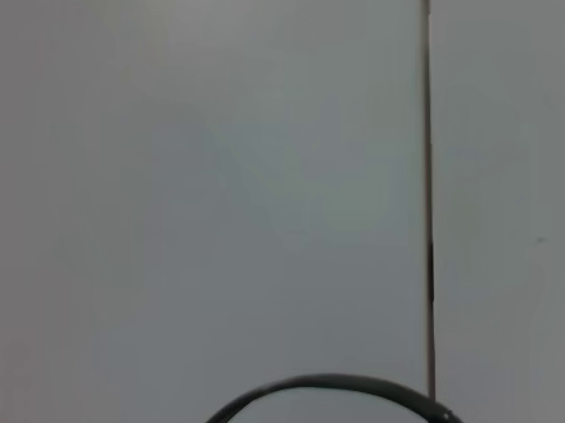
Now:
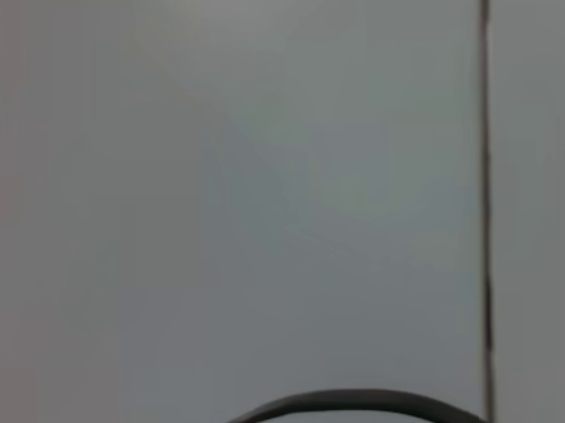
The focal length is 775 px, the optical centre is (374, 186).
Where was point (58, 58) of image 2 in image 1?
[46, 48]
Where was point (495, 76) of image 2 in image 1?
[441, 65]
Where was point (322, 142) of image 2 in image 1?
[291, 123]
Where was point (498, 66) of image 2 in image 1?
[444, 56]
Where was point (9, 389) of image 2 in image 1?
[8, 348]
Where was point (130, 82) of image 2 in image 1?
[114, 70]
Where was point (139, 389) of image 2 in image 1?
[129, 344]
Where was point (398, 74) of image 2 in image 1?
[357, 63]
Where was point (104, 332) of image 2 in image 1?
[96, 295]
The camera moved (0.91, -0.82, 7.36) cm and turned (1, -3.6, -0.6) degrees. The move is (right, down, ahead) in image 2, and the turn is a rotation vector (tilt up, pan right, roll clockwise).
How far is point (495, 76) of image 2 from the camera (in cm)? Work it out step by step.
Match in image 1: (441, 65)
Lens distortion: small
Corrected for the turn = (441, 65) rotated by (-1, 3.6, 0.6) degrees = (491, 79)
Shift in x = 491 − 495 = -4 px, too small to triangulate
Depth ≈ 48.2 cm
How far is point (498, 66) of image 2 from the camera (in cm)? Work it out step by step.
Match in image 1: (444, 56)
Lens distortion: small
Corrected for the turn = (444, 56) rotated by (-1, 3.6, 0.6) degrees = (494, 70)
Shift in x = 494 − 498 = -4 px, too small to triangulate
Depth ≈ 48.2 cm
